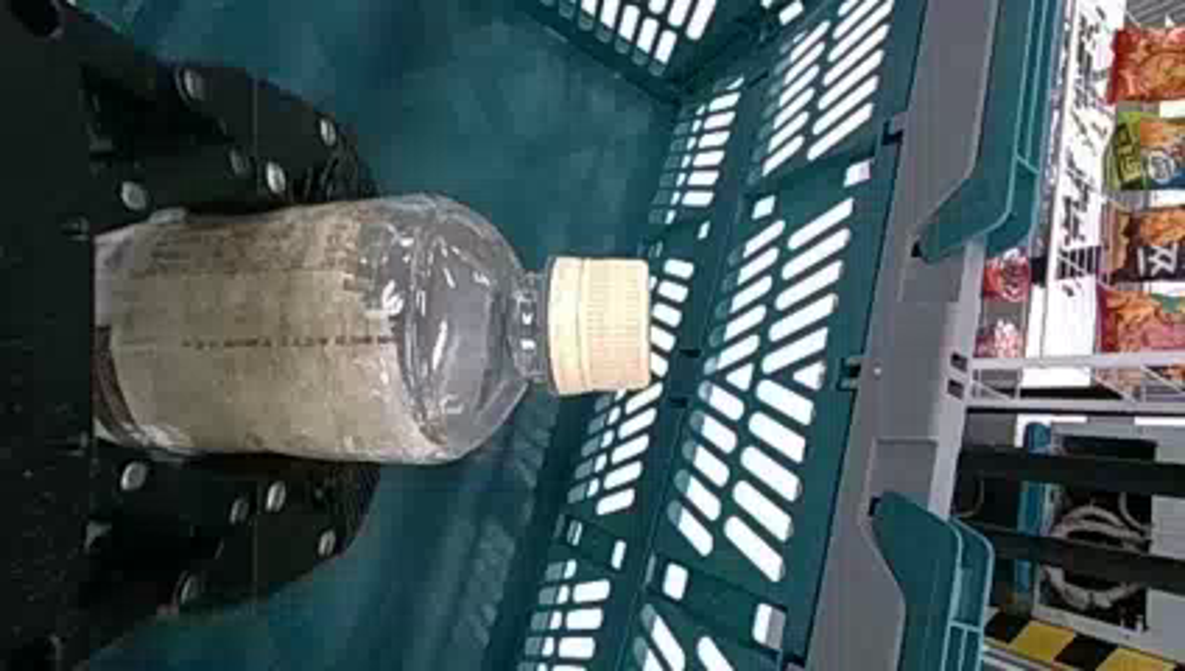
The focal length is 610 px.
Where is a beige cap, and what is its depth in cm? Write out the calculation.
Position in the image: (602, 325)
Edges: (546, 325), (649, 325)
Size in pixels = 649 − 546 = 103 px
Real size ≈ 2.4 cm
Distance from the camera = focal length × real size / size in pixels = 610 × 2.4 / 103 = 14.2 cm
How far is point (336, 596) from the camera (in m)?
0.31
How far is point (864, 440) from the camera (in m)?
0.18
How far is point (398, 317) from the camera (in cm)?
13.1
